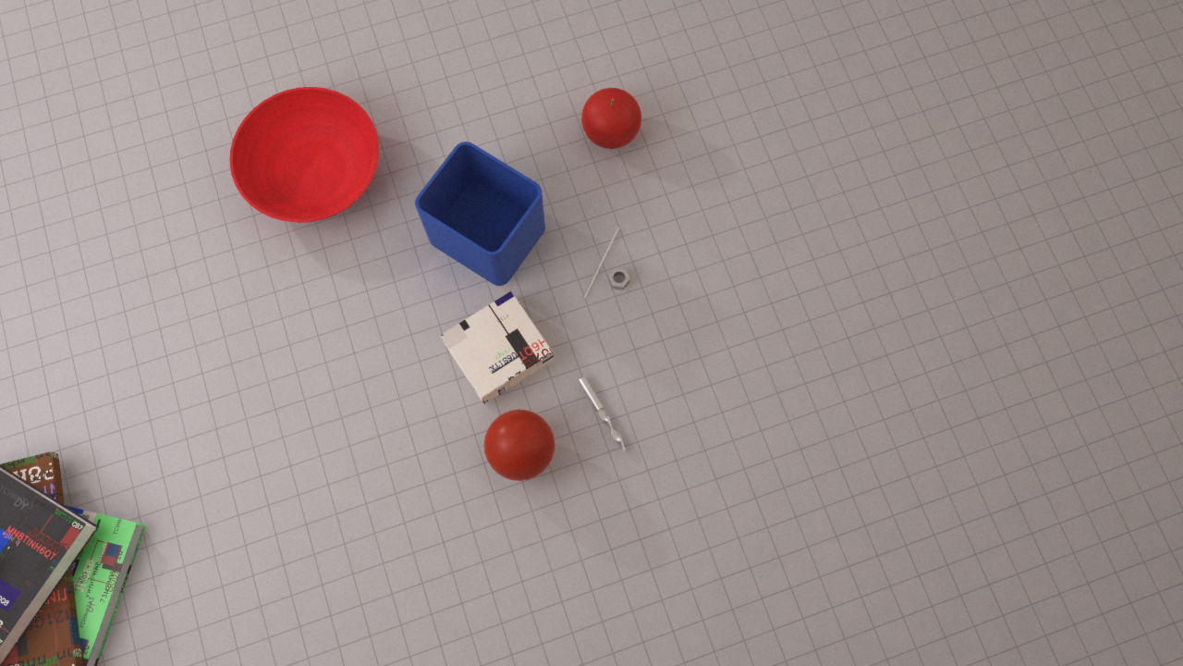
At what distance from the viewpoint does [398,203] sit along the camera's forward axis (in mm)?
1058

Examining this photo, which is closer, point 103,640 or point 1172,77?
point 103,640

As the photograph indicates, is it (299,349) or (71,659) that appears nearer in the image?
(71,659)

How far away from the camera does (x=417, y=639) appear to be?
0.936 metres

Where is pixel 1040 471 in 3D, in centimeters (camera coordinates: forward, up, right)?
(98.4, -13.4, 43.6)

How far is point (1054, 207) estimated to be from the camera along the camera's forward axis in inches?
41.80

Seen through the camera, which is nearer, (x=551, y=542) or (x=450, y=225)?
(x=551, y=542)

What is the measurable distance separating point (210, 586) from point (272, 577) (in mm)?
58

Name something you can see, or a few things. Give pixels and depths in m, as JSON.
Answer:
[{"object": "nut", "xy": [622, 274], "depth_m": 1.032}]

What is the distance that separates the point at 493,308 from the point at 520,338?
0.133 ft

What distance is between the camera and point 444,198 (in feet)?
3.350

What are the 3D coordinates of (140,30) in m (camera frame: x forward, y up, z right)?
(1.114, 0.332, -0.495)

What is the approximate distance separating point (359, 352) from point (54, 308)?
0.314 meters

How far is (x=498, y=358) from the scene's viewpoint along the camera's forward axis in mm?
981

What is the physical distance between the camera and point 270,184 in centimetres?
105.3

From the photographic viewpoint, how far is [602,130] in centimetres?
103.2

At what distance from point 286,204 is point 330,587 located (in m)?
0.390

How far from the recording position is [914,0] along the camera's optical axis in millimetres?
1131
